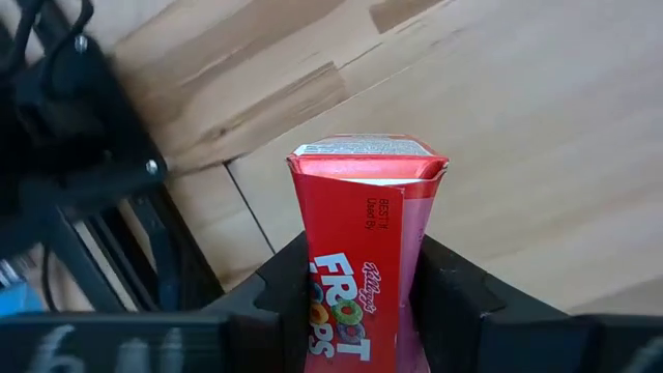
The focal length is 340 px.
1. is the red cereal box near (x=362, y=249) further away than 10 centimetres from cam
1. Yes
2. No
2
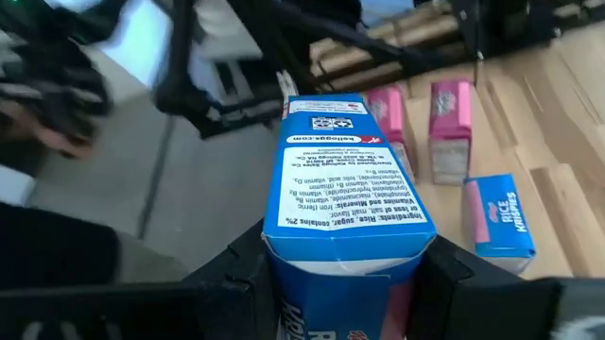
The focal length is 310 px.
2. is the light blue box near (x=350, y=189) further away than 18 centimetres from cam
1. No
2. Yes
1
